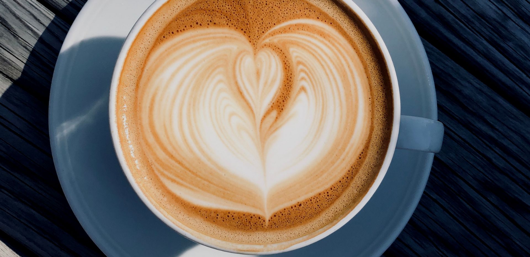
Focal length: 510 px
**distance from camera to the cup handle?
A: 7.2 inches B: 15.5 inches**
A

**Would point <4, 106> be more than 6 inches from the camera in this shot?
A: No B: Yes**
B

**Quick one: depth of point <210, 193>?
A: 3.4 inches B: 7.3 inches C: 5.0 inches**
B

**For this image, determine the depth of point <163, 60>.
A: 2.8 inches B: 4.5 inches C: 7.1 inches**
C

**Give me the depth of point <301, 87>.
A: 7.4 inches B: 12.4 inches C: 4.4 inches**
A

